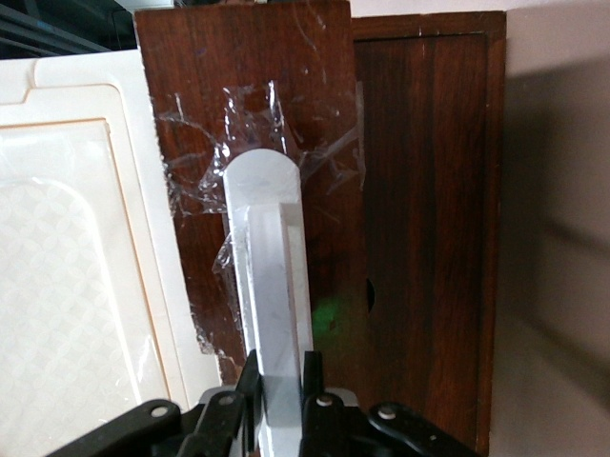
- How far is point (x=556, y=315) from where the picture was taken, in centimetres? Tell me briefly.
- The camera is separated from point (x=556, y=315) by 21.5 cm.
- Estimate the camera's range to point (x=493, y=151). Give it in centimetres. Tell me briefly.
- The camera is separated from point (x=493, y=151) by 23.8 cm.
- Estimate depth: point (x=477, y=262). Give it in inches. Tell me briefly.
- From the lens, point (x=477, y=262) is about 10.2 in away.
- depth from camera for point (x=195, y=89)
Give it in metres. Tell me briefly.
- Point (x=195, y=89) is at a depth of 0.138 m.
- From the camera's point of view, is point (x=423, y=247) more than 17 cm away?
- yes
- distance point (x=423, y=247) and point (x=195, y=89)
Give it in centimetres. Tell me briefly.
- Point (x=423, y=247) and point (x=195, y=89) are 17.7 cm apart.
